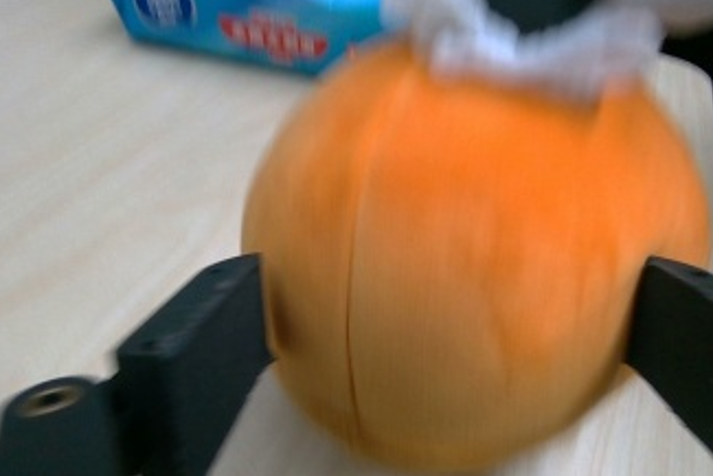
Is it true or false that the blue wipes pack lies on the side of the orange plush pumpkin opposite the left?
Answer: False.
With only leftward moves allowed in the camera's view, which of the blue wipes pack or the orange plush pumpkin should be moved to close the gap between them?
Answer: The orange plush pumpkin.
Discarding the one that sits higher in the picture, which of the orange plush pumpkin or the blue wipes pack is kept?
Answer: The orange plush pumpkin.
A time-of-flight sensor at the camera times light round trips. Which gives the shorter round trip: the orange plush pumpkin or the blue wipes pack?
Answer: The orange plush pumpkin.
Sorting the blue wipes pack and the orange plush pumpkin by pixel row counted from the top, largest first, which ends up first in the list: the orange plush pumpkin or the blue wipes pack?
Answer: The orange plush pumpkin.
